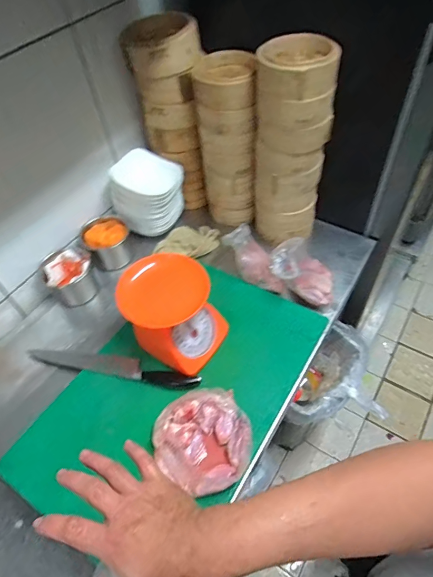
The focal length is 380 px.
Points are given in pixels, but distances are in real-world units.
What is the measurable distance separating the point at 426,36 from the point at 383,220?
469 millimetres

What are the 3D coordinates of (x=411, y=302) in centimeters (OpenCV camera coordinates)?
(109.9, 7.9, 215.9)

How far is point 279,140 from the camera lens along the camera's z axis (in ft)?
2.647

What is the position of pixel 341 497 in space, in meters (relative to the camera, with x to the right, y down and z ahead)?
(0.122, 0.204, 0.373)

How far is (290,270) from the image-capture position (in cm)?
83.9

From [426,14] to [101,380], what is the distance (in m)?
0.926

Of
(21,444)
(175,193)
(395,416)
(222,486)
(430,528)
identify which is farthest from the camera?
(395,416)

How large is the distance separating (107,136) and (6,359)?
2.023 ft

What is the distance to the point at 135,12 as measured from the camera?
3.007 ft

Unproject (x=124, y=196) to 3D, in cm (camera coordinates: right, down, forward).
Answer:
(-24.0, -24.0, 100.0)

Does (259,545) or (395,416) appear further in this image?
(395,416)

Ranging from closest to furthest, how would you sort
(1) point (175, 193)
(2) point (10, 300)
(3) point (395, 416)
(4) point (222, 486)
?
(4) point (222, 486), (2) point (10, 300), (1) point (175, 193), (3) point (395, 416)

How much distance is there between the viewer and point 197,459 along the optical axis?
2.254 feet

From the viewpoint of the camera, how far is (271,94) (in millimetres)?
764

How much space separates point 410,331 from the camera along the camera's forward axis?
2.067 m

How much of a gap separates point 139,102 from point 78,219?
0.339 meters

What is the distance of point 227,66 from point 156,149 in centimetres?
27.2

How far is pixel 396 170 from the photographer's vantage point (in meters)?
0.947

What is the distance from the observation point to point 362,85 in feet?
2.740

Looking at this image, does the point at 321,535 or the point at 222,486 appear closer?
the point at 321,535

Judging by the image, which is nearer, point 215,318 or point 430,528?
point 430,528

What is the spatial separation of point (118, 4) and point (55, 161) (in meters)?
0.381

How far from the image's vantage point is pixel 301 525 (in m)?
0.366
